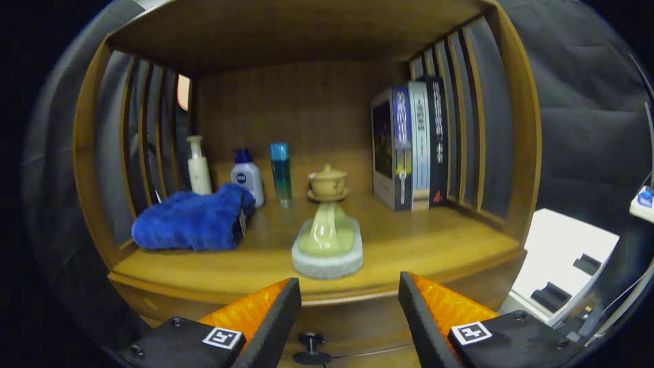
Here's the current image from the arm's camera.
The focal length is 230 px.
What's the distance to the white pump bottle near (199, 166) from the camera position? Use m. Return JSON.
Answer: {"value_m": 0.432}
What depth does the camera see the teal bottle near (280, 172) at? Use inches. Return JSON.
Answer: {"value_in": 17.9}
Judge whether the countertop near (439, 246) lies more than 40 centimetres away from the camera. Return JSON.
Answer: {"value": false}
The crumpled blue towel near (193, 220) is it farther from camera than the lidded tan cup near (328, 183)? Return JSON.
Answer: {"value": false}
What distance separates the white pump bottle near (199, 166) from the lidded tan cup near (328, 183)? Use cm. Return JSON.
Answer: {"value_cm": 28.2}
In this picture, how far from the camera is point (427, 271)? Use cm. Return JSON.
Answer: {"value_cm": 20.0}
